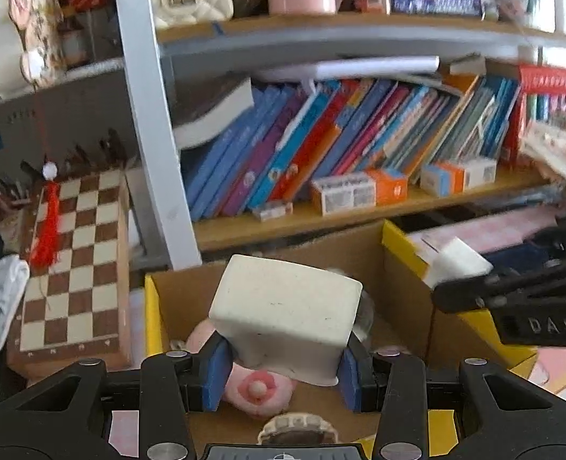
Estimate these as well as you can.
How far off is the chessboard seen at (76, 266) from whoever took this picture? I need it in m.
0.422m

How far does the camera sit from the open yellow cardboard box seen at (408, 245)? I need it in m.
0.349m

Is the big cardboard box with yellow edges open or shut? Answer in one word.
Open

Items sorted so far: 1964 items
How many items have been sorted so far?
So far, 1964 items have been sorted.

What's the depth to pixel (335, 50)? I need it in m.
0.696m

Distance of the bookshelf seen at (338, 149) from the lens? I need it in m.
0.611m

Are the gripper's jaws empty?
No, they hold a white object.

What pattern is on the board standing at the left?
Brown and cream checks

